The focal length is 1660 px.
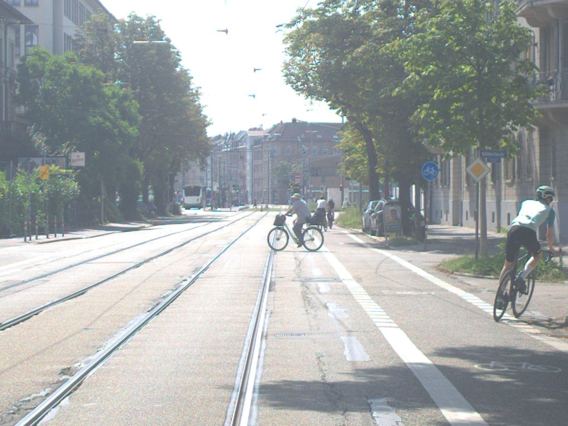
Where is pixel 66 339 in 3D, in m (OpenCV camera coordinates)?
(-2.36, 1.36, 17.92)

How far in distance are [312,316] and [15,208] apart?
44536 mm

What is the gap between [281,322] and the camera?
68.3 ft

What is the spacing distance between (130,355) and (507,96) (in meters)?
23.3

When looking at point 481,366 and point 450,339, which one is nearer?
point 481,366

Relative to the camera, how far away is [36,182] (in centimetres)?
7599

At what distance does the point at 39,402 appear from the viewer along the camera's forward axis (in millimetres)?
12420

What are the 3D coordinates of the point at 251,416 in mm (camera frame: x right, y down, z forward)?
(-232, 1430, 11756)

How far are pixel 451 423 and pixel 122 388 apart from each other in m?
3.08

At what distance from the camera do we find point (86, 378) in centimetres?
1426

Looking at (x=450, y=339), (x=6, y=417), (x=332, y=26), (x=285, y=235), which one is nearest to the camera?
(x=6, y=417)

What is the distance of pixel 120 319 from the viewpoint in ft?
69.5

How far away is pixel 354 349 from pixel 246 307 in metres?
6.92

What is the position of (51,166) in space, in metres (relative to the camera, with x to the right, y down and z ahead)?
(-10.69, -2.09, 76.06)

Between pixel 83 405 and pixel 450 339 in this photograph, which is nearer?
pixel 83 405

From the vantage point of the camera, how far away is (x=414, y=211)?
203 feet

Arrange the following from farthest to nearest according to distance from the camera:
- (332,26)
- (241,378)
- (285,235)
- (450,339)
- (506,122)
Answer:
1. (332,26)
2. (285,235)
3. (506,122)
4. (450,339)
5. (241,378)

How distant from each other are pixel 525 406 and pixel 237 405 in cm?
212

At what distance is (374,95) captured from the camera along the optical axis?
204 feet

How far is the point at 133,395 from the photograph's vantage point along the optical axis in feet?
42.2

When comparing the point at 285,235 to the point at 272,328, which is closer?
the point at 272,328

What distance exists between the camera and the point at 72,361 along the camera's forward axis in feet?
50.9

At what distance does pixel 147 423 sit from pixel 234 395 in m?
1.64
